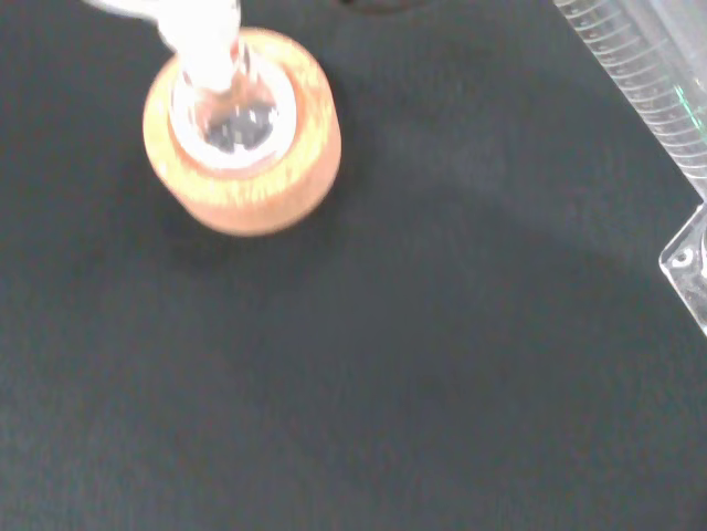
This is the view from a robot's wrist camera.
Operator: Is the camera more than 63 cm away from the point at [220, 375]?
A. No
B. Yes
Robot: A.
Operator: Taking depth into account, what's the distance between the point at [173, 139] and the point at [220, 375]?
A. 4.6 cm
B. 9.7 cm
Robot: B.
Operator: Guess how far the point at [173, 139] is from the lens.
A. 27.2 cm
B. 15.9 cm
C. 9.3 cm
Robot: A.
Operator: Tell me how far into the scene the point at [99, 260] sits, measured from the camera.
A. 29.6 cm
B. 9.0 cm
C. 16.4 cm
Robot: A.
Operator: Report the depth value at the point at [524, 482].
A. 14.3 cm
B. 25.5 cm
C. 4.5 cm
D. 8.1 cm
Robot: B.
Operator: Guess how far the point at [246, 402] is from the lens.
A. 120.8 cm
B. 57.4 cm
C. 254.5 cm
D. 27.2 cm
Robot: D.
